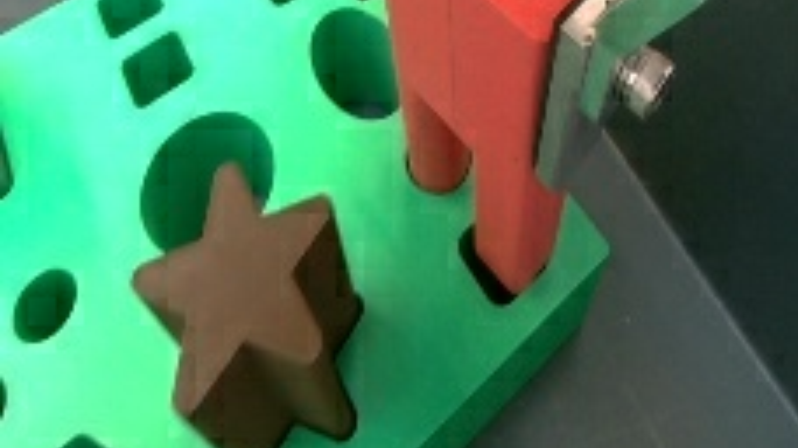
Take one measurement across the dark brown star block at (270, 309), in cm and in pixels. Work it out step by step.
Physical size ≈ 5.1 cm
Edge pixels: (180, 341), (348, 283)
Size in pixels = √((348 - 180)² + (341 - 283)²) = 178 px
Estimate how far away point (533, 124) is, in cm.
12.6
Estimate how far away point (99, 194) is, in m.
0.214
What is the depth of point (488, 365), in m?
0.182
